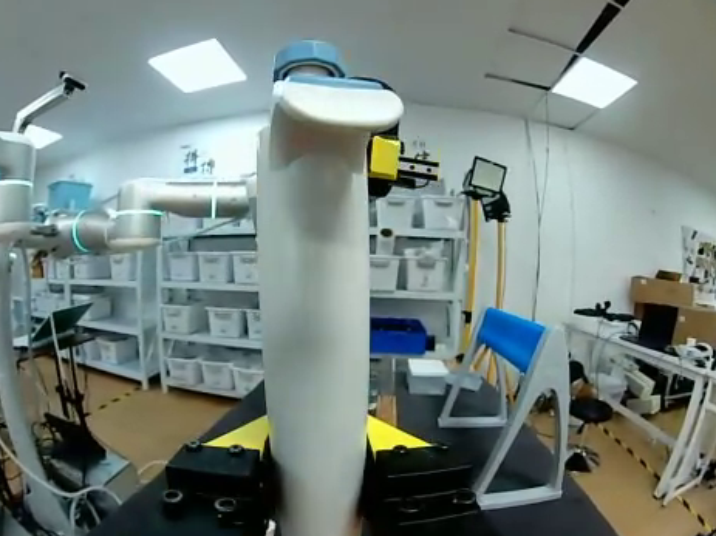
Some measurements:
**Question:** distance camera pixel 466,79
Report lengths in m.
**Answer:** 2.217 m

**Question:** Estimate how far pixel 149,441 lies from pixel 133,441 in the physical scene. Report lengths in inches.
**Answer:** 4.3 in

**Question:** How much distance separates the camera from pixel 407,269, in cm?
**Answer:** 217.0 cm

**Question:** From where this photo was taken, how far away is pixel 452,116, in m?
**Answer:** 2.710 m

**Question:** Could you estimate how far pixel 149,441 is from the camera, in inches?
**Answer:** 59.3 in

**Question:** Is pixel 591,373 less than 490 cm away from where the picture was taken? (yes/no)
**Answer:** yes

